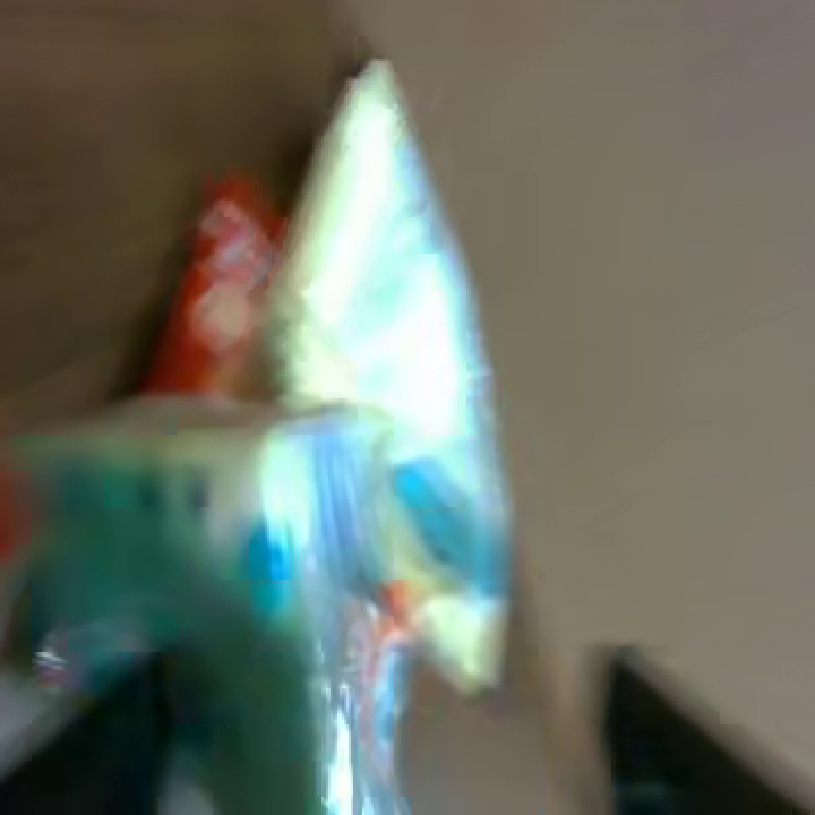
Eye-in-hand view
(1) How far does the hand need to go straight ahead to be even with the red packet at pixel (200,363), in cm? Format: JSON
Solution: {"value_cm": 11.5}
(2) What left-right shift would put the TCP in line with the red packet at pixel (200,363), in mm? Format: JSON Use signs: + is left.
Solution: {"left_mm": 52}
